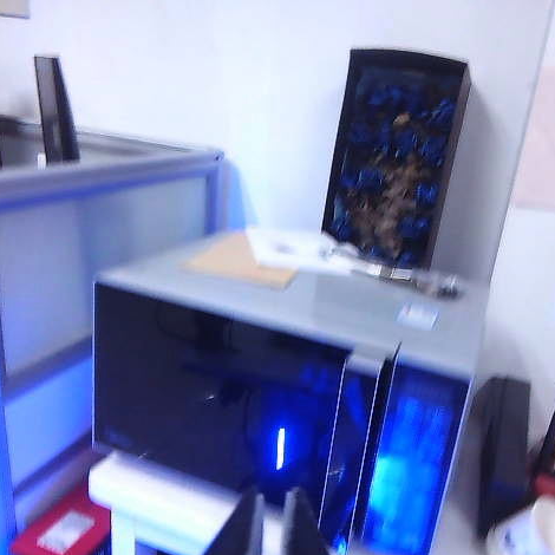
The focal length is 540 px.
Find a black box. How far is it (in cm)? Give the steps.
Position in the image: (394, 155)
Edges: (335, 147), (450, 166)
Apparent size = √((450 - 335)² + (166 - 147)²) = 117 px
Real size ≈ 21.3 cm
Depth = focal length × real size / apparent size = 540 × 21.3 / 117 = 98.3 cm
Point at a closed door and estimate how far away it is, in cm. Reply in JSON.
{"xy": [217, 403], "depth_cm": 63.5}
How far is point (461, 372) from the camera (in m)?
0.524
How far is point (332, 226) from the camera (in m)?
1.023
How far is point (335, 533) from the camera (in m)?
0.600
